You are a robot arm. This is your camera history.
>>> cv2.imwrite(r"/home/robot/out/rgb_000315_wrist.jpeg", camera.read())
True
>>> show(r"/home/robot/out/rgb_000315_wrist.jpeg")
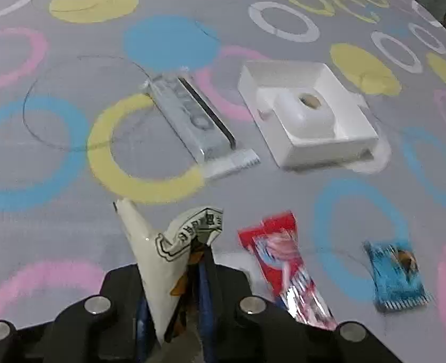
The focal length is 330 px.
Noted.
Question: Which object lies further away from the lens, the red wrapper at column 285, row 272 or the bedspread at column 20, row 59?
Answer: the bedspread

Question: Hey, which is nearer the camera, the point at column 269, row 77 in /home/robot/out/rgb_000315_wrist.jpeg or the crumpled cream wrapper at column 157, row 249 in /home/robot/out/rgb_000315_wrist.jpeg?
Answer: the crumpled cream wrapper at column 157, row 249 in /home/robot/out/rgb_000315_wrist.jpeg

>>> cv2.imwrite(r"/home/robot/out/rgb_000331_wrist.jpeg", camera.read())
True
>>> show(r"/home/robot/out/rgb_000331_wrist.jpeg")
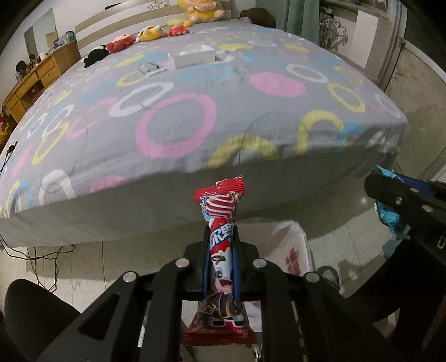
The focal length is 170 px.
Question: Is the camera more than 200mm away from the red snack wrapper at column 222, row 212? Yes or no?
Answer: no

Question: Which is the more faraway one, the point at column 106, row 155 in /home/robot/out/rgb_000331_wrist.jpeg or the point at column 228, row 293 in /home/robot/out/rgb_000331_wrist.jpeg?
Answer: the point at column 106, row 155 in /home/robot/out/rgb_000331_wrist.jpeg

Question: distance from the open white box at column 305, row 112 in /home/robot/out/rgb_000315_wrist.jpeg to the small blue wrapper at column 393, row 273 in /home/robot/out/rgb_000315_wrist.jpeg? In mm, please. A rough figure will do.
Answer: about 145mm

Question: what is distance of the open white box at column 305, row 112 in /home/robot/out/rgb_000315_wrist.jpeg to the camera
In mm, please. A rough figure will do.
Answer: about 262mm

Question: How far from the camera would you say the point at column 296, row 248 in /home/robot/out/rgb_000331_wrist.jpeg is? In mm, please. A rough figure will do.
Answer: about 359mm

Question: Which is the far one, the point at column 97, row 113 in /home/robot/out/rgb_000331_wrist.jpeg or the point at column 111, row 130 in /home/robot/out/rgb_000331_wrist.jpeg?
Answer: the point at column 97, row 113 in /home/robot/out/rgb_000331_wrist.jpeg

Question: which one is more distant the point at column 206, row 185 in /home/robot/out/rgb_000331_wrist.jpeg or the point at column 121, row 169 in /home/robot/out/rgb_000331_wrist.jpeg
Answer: the point at column 206, row 185 in /home/robot/out/rgb_000331_wrist.jpeg

